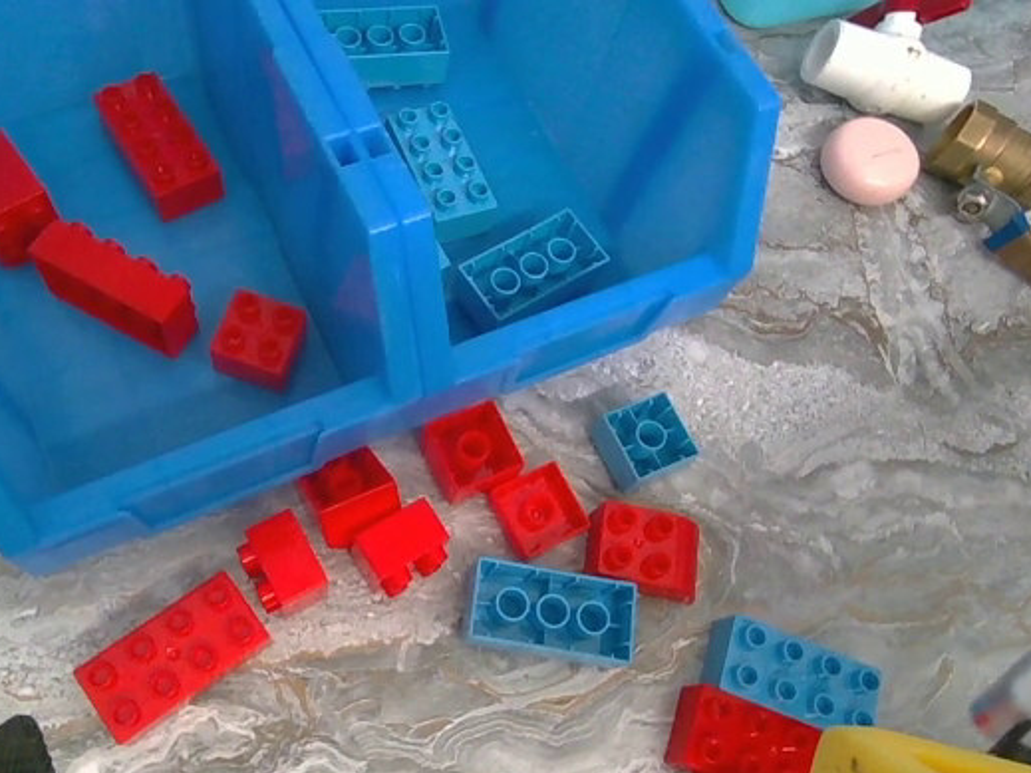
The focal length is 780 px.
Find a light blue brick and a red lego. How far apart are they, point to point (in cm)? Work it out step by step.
Light blue brick: at (557, 615), depth ≈ 30.5 cm
Red lego: at (209, 630), depth ≈ 28.5 cm
Gap in the image plane ≈ 13.1 cm
Depth gap = 30.5 − 28.5 = 2.0 cm
Straight-line distance = √(gap in the image plane² + depth gap²) = √(13.1² + 2.0²) = 13.3 cm
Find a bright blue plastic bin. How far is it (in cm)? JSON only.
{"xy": [624, 114], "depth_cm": 33.5}
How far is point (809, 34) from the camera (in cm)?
45.0
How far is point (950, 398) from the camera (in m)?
0.379
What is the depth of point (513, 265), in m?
0.348
